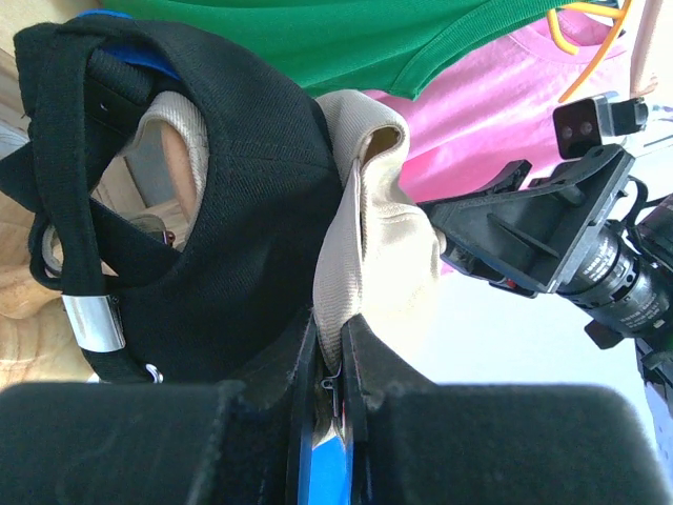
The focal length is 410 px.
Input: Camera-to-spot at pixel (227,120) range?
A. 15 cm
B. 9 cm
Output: A.
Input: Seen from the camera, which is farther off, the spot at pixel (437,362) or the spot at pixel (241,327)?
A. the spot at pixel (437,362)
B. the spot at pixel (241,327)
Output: A.
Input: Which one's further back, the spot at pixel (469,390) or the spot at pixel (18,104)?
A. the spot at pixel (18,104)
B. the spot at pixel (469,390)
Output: A.
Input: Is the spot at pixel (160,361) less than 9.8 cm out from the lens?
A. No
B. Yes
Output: A.
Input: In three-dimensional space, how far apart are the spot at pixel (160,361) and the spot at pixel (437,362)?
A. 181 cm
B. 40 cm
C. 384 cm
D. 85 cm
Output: D.
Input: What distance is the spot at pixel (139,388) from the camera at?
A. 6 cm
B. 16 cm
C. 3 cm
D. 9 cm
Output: C.
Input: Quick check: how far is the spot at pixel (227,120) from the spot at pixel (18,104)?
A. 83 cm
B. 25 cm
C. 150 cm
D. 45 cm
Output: B.
